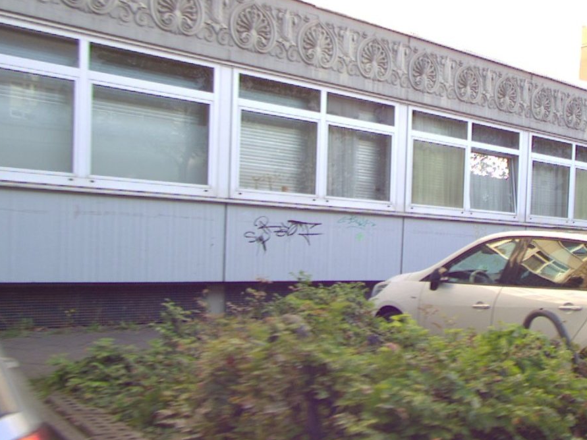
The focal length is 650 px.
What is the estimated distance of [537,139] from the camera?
13.8 metres

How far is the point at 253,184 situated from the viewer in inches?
399

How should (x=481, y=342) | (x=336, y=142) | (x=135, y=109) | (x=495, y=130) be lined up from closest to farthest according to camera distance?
(x=481, y=342) → (x=135, y=109) → (x=336, y=142) → (x=495, y=130)

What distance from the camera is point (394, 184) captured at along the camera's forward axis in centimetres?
1135

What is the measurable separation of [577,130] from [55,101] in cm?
1070

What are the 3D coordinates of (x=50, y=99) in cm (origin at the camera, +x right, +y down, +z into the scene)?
(-302, -144, 869)

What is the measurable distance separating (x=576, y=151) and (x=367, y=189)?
587 centimetres

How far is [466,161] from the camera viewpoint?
12295 mm

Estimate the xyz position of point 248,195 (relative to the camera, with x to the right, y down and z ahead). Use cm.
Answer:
(-65, -33, 985)

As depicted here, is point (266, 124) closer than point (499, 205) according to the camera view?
Yes

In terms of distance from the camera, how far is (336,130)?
10.9 metres

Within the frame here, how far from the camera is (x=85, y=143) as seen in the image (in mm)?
8653

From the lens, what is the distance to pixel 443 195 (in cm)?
1218

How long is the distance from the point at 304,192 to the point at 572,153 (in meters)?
7.23

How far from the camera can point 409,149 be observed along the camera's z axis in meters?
11.5

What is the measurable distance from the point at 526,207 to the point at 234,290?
6770mm

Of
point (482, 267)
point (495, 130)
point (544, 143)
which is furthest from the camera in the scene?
point (544, 143)

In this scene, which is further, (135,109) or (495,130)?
(495,130)

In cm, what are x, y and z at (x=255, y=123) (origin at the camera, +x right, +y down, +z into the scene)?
(-56, -141, 1018)

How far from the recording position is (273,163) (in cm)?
1034

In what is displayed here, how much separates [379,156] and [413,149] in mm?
621

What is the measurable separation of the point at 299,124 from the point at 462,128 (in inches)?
145

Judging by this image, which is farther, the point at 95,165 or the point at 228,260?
the point at 228,260
